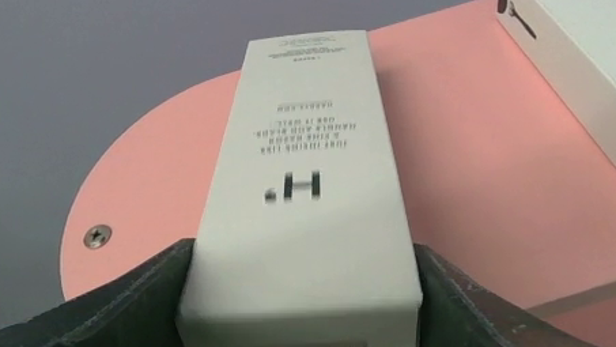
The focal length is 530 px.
Query: fingertips—the plain white oblong box at (301,176) distance? Report lengths in millimeters. No need to be exact. Reply in plain English.
Result: Approximately 25 mm.
